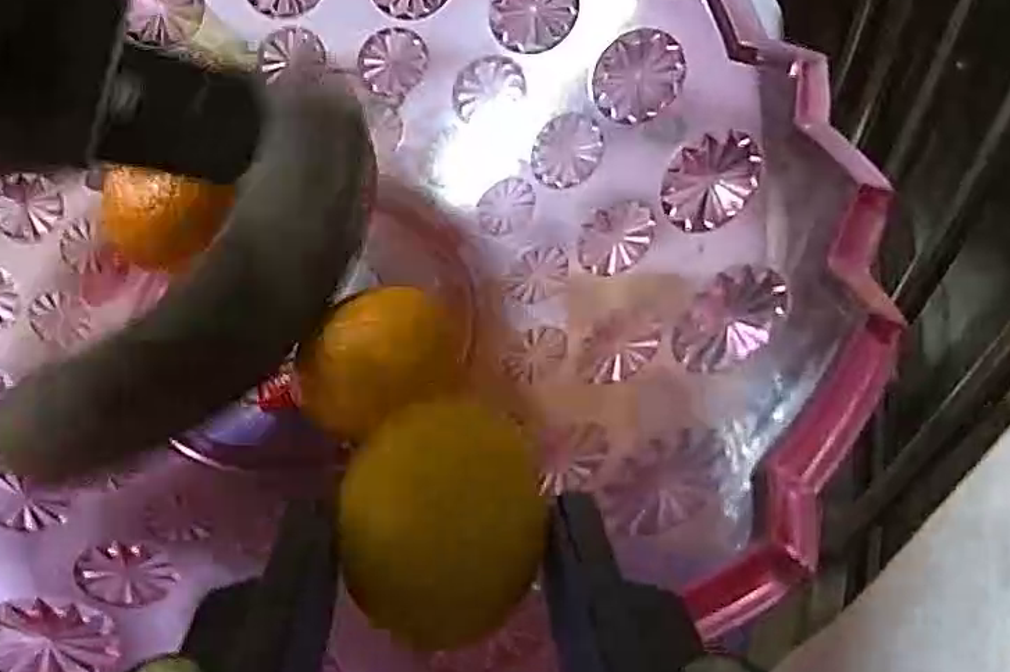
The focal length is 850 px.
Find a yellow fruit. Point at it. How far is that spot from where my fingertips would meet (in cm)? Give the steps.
Where the fingertips would meet: at (443, 527), depth ≈ 12.9 cm
Yellow fruit: at (438, 533), depth ≈ 10.6 cm
Ahead = object depth − fingertip depth = 10.6 − 12.9 = -2.3 cm
Right of the fingertips ≈ -0.1 cm
Down from the fingertips ≈ -0.6 cm
Straight-line distance = √(ahead² + right² + down²) = √((-2.3)² + (-0.1)² + (-0.6)²) = 2.4 cm
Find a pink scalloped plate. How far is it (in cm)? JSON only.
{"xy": [624, 183], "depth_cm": 23.0}
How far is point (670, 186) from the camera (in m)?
0.219
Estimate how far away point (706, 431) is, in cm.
16.6
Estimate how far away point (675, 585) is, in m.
0.130
